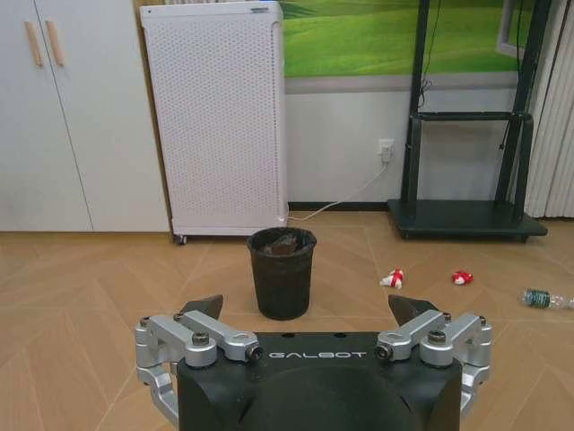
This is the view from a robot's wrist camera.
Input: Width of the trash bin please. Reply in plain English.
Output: 19.2 centimetres wide.
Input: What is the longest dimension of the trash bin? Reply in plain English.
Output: Best guess, 32.6 centimetres.
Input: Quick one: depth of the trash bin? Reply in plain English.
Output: I'd estimate 112.9 centimetres.
